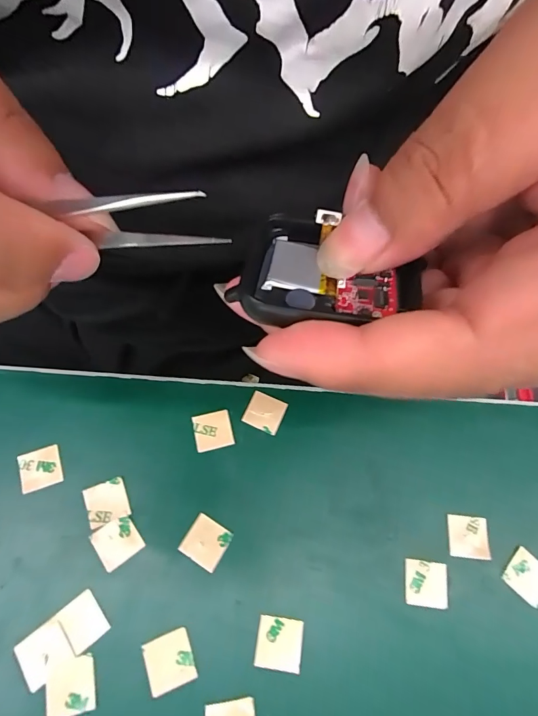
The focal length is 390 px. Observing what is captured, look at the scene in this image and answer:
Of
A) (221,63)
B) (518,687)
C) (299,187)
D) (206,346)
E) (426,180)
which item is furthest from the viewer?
(206,346)

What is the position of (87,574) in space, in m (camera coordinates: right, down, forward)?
(-0.066, 0.079, 0.142)

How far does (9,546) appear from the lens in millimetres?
143

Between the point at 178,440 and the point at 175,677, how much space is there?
0.262 feet

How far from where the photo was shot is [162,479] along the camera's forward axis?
0.16 m

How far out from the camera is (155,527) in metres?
0.15

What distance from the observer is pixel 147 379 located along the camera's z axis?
0.17 meters

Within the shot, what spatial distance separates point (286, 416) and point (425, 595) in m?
0.08

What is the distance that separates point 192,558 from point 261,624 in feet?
0.11

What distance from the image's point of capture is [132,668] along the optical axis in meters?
0.13

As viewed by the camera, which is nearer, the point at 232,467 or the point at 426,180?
the point at 426,180

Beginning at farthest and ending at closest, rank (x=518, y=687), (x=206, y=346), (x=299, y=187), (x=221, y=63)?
(x=206, y=346) → (x=299, y=187) → (x=221, y=63) → (x=518, y=687)

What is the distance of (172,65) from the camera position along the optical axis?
16.9 cm

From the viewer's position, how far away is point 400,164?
0.09m

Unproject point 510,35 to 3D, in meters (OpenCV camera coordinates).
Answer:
(0.047, -0.063, 0.076)

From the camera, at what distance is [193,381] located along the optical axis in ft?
0.57

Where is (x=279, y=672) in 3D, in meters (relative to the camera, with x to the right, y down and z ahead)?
(0.004, 0.108, 0.134)

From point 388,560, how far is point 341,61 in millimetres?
197

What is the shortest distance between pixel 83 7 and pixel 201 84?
0.165ft

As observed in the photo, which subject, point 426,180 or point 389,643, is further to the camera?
point 389,643

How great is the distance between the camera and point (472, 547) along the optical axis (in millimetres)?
151

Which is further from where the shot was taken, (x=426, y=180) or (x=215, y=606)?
(x=215, y=606)

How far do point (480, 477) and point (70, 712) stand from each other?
172mm
